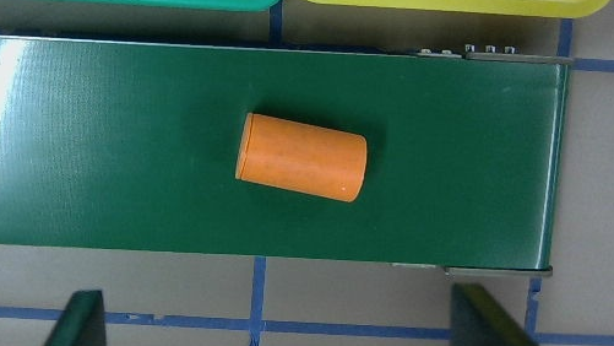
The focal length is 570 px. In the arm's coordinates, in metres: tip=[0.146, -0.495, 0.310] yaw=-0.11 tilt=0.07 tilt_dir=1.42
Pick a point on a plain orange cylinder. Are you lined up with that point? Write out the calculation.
Plain orange cylinder: pixel (284, 155)
Going straight down, the gripper lands at: (250, 167)
Gap right in the image ≈ 0.023 m
Gap up in the image ≈ 0.008 m
Image right, in the arm's axes = (cos(yaw), sin(yaw)) = (cos(-0.11), sin(-0.11)) = (0.994, -0.110)
Image up, in the arm's axes = (-sin(yaw), cos(yaw)) = (0.110, 0.994)
Move = gap right * image right + gap up * image up = 0.023 * (0.994, -0.110) + 0.008 * (0.110, 0.994) = (0.024, 0.005) m
Goal = tip + move = (0.146, -0.495) + (0.024, 0.005) = (0.170, -0.490) m
Distance to move = sqrt(0.024^2 + 0.005^2) = 0.025 m
Lined up (within 0.02 m)? 0.025 >= 0.02, so no
